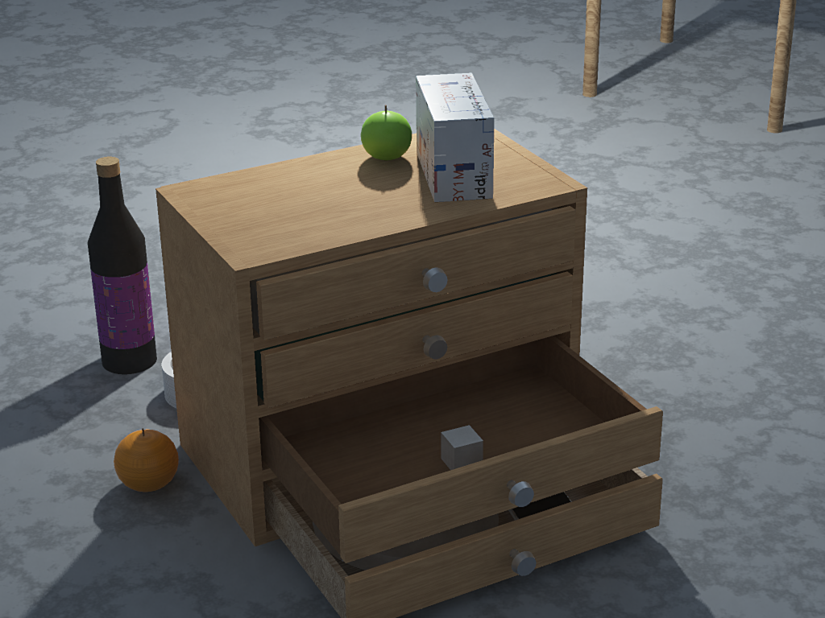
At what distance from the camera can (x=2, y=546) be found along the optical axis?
180.4 cm

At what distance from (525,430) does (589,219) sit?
0.824 metres

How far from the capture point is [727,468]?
1929mm

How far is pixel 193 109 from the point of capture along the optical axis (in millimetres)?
3039

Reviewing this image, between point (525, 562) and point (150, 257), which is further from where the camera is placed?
point (150, 257)

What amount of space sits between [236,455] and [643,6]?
2.136 m

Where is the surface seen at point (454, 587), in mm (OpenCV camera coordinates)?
(46, 300, 1682)

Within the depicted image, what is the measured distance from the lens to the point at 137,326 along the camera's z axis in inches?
83.40

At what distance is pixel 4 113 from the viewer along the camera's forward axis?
9.941 feet

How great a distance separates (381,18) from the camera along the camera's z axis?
3.532 metres

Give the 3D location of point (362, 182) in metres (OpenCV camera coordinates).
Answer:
(-0.058, -0.149, 1.832)

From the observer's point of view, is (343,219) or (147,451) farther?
(147,451)

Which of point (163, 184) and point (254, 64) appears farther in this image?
point (254, 64)

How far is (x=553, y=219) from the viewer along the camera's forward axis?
179.0 cm

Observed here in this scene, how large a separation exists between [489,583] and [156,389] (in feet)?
2.039

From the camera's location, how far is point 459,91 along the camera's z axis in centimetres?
181.4

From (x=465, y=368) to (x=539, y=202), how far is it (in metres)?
0.240
